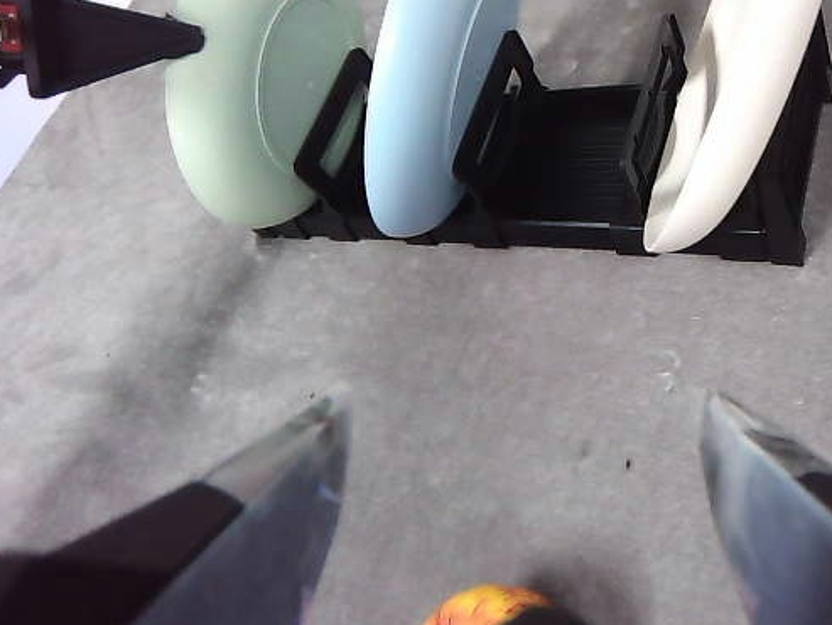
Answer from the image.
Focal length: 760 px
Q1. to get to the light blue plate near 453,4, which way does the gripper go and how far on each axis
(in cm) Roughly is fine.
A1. left 3 centimeters, up 6 centimeters, forward 25 centimeters

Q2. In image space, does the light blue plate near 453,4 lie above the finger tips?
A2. yes

